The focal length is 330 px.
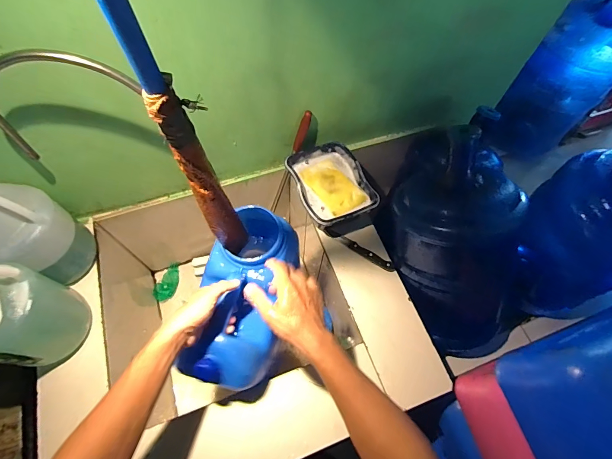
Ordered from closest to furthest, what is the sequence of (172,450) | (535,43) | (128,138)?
1. (172,450)
2. (128,138)
3. (535,43)

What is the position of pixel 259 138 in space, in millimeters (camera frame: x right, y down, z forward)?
(-109, -213, 772)

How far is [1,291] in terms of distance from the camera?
0.501 meters

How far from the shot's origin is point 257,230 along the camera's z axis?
2.283 feet

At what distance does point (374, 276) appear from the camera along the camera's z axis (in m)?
0.728

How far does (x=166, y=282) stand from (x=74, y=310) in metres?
0.499

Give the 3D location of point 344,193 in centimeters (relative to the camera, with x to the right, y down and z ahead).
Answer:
(8.9, -8.2, 75.7)

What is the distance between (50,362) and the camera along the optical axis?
0.609 metres

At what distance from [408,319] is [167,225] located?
76.4 cm

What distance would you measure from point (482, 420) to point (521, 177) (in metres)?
0.950

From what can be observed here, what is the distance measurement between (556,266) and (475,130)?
0.466 m

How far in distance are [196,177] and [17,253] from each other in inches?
15.71

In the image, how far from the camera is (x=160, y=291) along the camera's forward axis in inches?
42.19

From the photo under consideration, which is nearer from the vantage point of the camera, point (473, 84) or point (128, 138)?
point (128, 138)

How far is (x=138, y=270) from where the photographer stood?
1.040 meters

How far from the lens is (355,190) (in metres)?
0.760

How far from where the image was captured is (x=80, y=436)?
38.1cm

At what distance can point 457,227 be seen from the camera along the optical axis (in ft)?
2.084

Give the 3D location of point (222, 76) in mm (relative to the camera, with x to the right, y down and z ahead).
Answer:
(-152, -278, 596)

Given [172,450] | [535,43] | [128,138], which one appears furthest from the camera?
[535,43]

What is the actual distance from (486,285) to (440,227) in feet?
0.580

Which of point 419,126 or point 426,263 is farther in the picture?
point 419,126

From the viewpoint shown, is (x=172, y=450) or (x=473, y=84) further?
(x=473, y=84)
